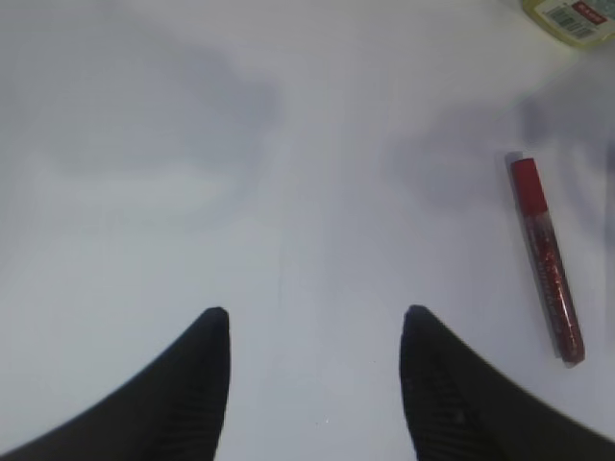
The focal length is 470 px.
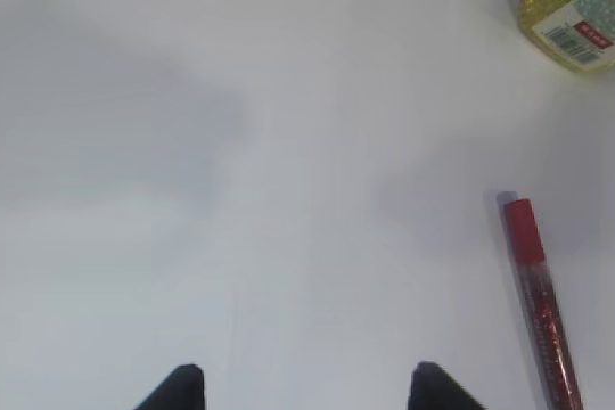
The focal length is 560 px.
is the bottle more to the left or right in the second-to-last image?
Right
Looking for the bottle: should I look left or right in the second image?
Right
